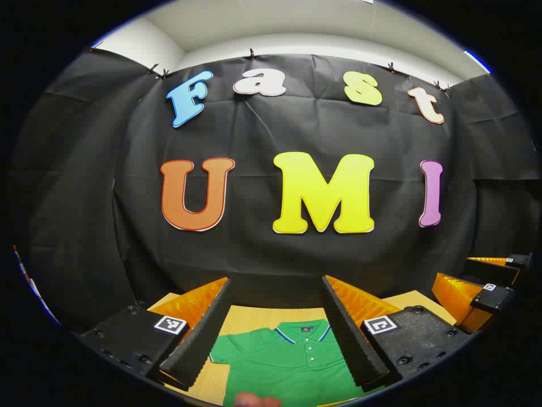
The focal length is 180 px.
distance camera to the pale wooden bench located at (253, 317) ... 50.0 centimetres
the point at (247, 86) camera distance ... 60.8 centimetres
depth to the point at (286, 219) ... 55.5 centimetres
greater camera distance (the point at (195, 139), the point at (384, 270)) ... The point at (195, 139)
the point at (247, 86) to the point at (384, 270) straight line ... 97.9 centimetres
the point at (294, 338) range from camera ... 38.0 centimetres
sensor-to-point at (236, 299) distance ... 55.9 centimetres
